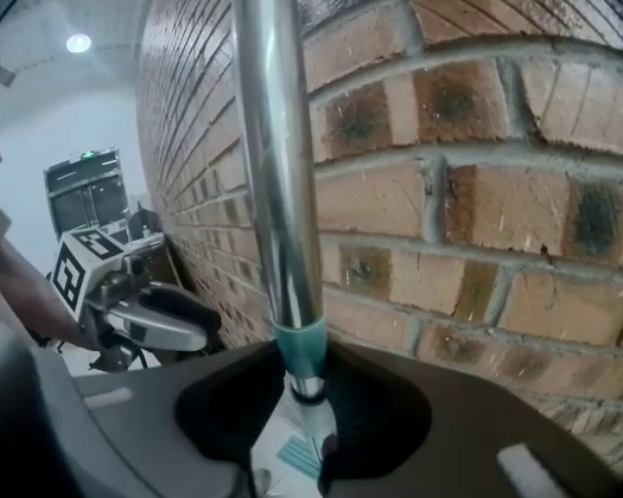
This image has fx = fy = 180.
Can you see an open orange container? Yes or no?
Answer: No
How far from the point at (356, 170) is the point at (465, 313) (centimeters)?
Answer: 13.6 cm
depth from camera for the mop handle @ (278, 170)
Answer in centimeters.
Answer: 5.3 cm
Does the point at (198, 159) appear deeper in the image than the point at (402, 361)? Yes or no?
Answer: Yes
